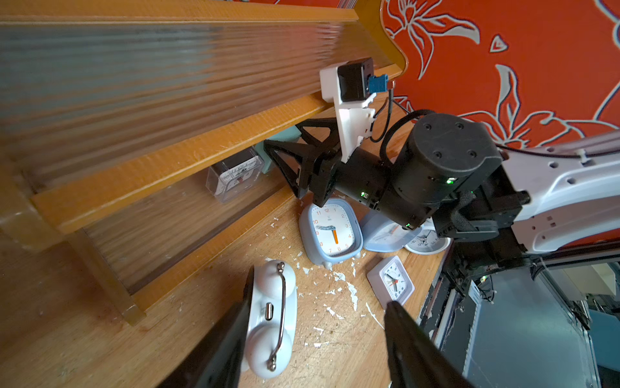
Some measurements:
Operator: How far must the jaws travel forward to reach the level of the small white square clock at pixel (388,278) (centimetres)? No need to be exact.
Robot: 19
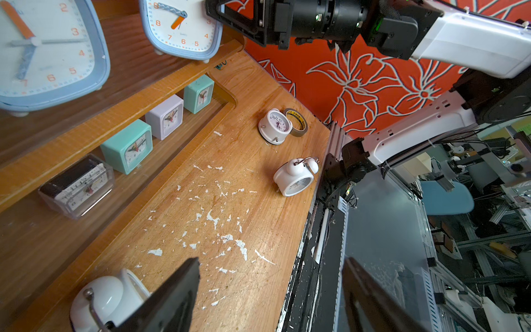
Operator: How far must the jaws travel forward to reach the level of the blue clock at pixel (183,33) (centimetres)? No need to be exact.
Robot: 22
